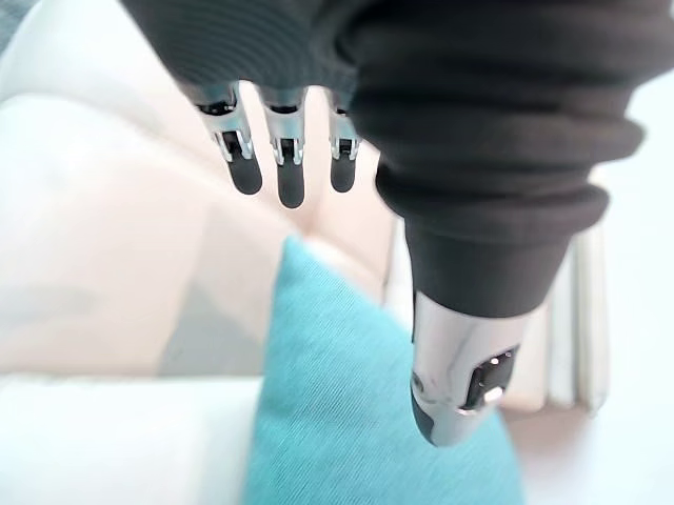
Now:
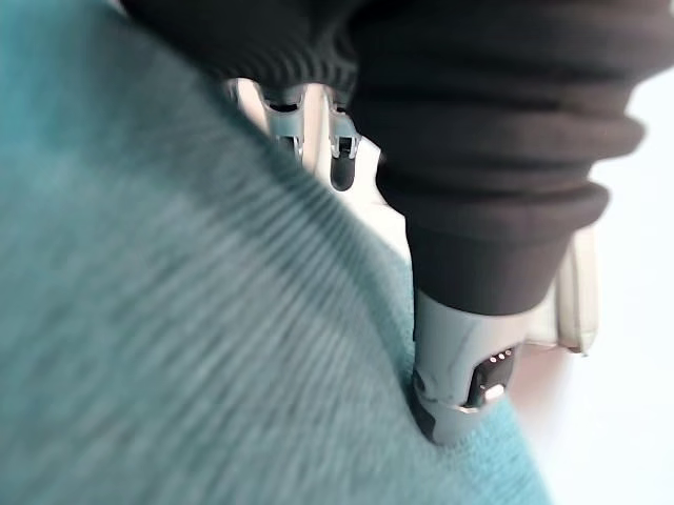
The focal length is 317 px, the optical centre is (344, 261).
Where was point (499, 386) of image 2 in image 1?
on the gripper
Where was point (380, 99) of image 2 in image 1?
on the gripper
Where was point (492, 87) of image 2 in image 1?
on the gripper
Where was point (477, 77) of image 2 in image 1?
on the gripper
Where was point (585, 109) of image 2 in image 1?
on the gripper
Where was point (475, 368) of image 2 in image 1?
on the gripper
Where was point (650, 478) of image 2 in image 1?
out of view
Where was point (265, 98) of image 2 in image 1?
on the gripper
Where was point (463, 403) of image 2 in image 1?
on the gripper
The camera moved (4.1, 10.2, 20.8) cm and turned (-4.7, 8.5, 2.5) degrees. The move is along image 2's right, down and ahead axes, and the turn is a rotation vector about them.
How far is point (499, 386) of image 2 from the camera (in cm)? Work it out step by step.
Same point in image 1: it moves with the camera, so can't triangulate
Estimated depth ≈ 7.6 cm
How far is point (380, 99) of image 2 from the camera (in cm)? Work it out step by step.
Same point in image 1: it moves with the camera, so can't triangulate
Estimated depth ≈ 5.7 cm
